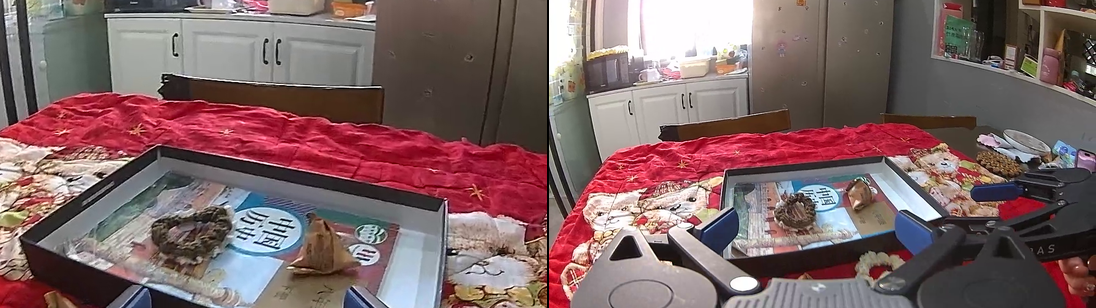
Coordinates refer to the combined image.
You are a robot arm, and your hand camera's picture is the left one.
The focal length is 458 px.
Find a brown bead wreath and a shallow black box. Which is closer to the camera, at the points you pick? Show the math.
Brown bead wreath: pixel (190, 235), depth ≈ 38.2 cm
Shallow black box: pixel (295, 172), depth ≈ 45.5 cm
Depths: 38.2 < 45.5
Closer to the camera: brown bead wreath
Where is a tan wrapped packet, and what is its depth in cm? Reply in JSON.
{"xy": [320, 253], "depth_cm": 34.5}
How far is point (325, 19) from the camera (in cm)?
175.6
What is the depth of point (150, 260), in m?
0.373
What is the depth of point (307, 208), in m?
0.444
